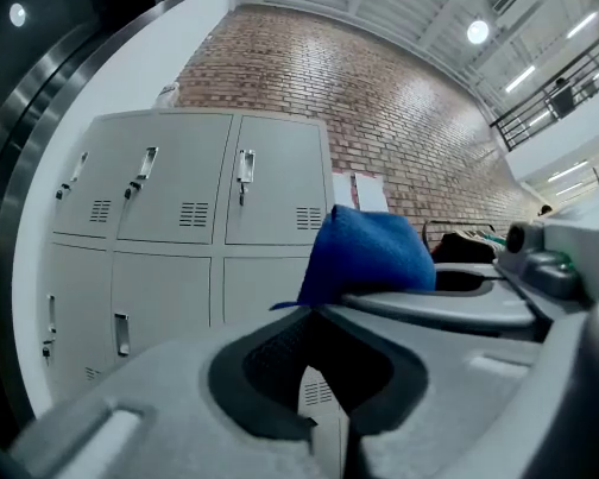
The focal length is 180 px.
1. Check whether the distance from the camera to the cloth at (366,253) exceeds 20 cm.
nope
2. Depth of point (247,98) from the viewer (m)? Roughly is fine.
1.01 m
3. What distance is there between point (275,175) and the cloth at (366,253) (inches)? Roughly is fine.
17 in
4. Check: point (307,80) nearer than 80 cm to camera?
nope
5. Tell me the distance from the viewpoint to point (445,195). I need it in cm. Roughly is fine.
125 cm
